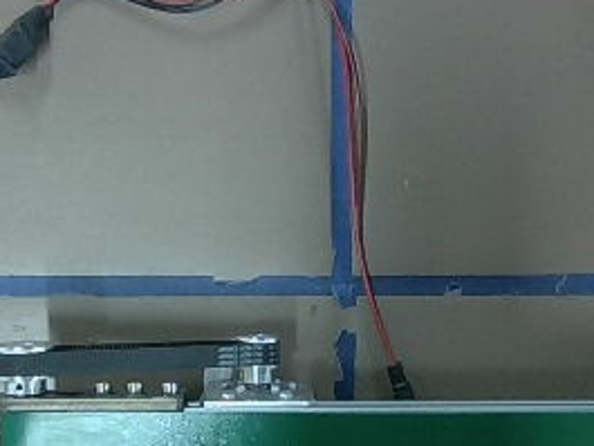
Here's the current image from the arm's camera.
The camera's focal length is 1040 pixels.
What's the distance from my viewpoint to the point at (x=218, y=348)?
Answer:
454 millimetres.
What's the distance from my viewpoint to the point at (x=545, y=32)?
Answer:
508 millimetres.
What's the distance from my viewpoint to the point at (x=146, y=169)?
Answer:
502 millimetres.
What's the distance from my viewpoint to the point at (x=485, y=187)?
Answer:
507 millimetres.
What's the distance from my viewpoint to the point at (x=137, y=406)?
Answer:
430 millimetres.
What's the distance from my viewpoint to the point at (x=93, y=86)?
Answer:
501 millimetres.
